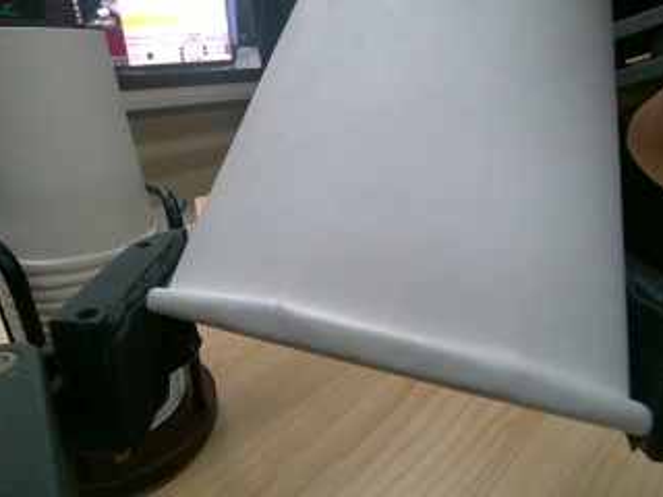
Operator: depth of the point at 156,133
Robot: 155 cm
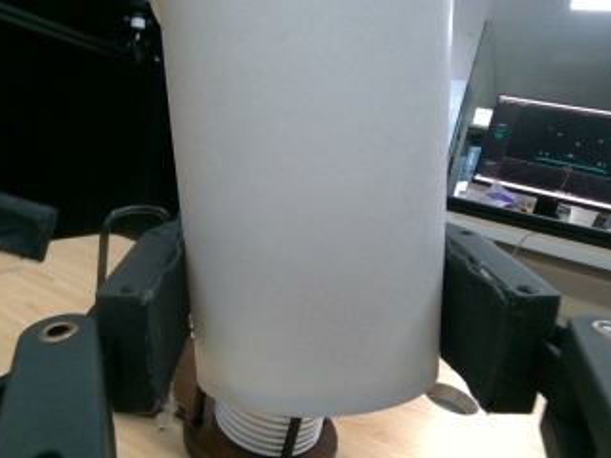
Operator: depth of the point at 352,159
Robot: 6 cm
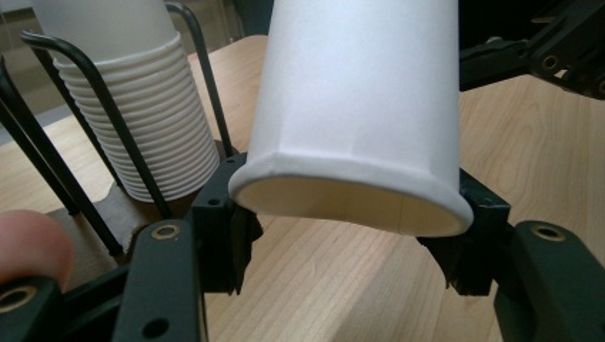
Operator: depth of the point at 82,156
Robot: 31 cm
